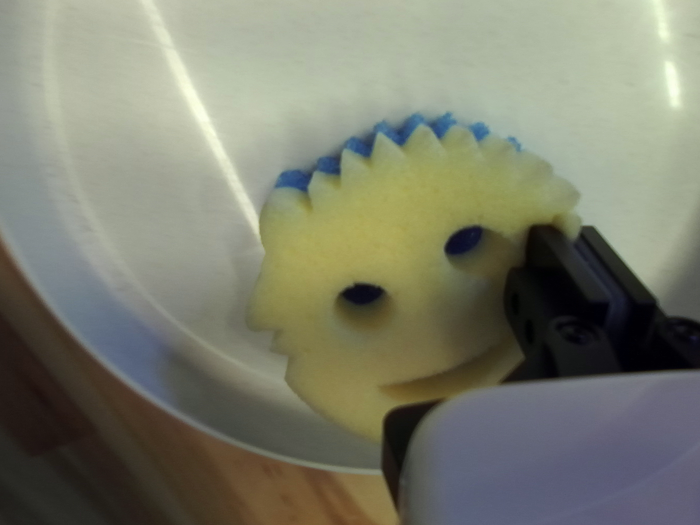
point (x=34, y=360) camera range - 21 centimeters
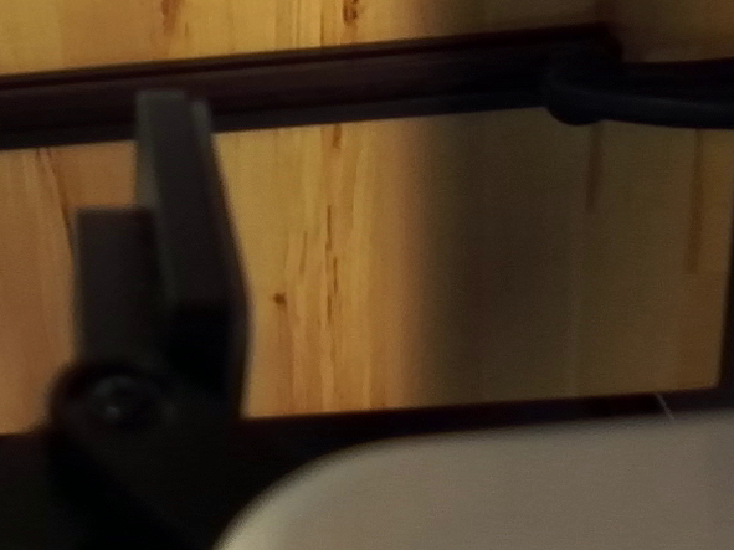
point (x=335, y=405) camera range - 53 centimeters
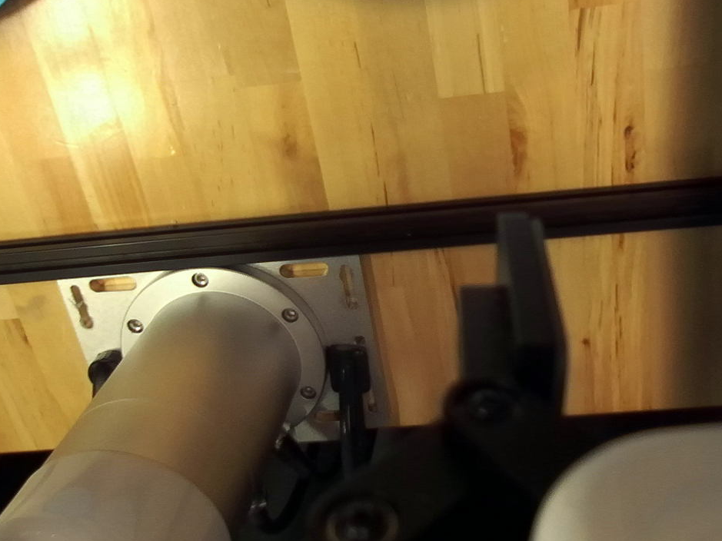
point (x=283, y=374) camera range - 46 centimeters
